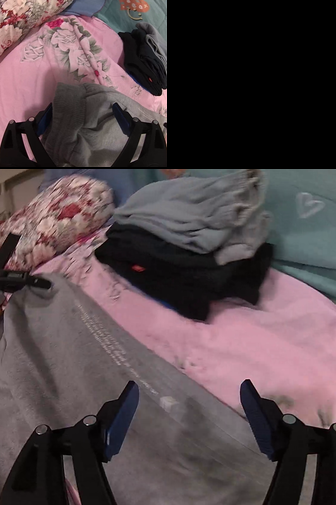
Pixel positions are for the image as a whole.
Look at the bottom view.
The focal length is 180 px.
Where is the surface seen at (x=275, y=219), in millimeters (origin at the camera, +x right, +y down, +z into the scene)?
(179, -207, 230)

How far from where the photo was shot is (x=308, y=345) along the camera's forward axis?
0.593 ft

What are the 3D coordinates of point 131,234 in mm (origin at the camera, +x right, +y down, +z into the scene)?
(-55, -141, 226)

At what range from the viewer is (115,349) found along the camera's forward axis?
206mm

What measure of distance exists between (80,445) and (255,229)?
250mm

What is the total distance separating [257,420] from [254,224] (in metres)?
0.208

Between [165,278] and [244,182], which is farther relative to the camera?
[165,278]

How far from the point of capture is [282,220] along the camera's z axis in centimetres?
22.3

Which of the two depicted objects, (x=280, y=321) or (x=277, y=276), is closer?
(x=280, y=321)

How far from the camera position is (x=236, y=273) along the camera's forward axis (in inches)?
8.05

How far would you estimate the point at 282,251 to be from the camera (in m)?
0.250

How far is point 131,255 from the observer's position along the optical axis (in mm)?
247

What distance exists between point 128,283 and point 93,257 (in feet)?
0.487

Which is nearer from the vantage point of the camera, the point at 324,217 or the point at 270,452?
the point at 270,452

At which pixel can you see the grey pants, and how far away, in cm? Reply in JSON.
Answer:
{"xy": [73, 396], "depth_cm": 15.8}

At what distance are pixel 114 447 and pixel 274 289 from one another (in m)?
0.280

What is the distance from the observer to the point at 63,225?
40.6 cm

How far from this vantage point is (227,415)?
156 mm
